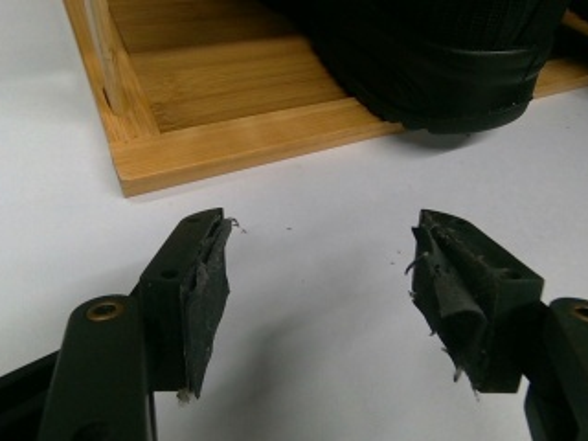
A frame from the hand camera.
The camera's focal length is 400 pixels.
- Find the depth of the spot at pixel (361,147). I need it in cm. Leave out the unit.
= 19.1
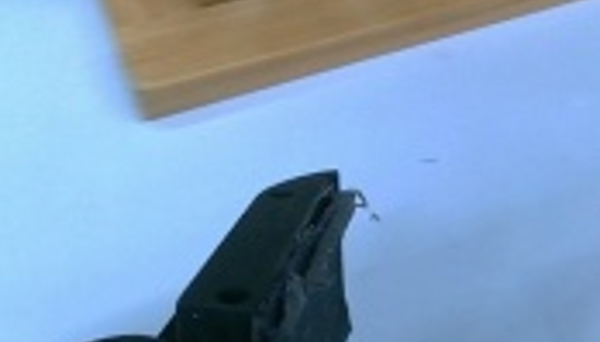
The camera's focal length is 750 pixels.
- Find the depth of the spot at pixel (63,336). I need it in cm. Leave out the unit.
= 15.0
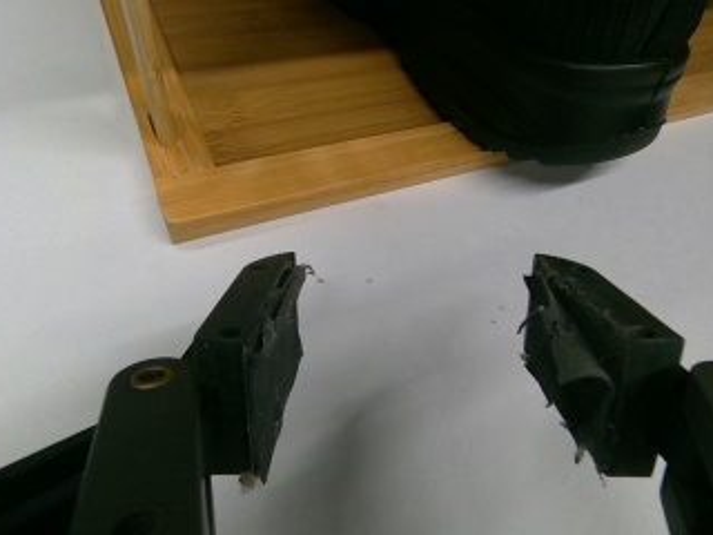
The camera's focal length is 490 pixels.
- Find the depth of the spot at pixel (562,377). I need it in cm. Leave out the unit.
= 7.5
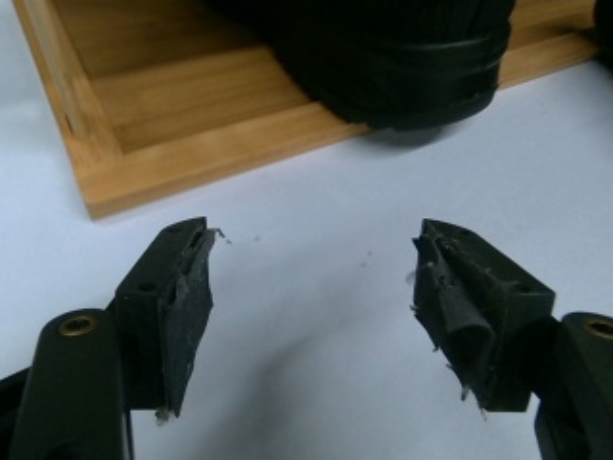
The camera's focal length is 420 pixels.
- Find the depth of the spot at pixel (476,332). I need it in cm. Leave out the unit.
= 7.8
